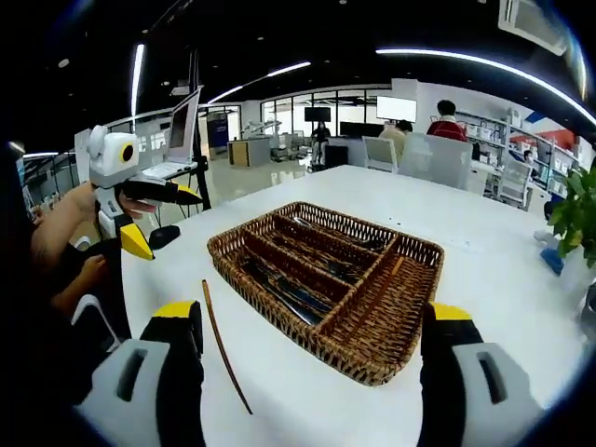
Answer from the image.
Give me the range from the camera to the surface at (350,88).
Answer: About 457.9 centimetres
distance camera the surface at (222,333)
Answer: About 21.0 centimetres
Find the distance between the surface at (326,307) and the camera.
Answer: About 25.0 centimetres
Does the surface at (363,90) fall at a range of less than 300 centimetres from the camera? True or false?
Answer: False
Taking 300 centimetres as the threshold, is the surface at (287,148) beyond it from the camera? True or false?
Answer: True
